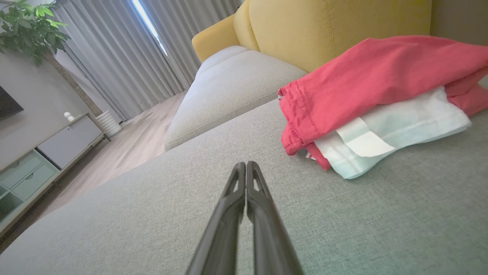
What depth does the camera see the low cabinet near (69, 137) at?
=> 2.15 metres
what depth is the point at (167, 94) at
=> 3.56 metres
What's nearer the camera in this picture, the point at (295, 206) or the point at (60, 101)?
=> the point at (295, 206)
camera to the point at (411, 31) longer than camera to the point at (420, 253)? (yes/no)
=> yes
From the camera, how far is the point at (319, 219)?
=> 0.16 metres
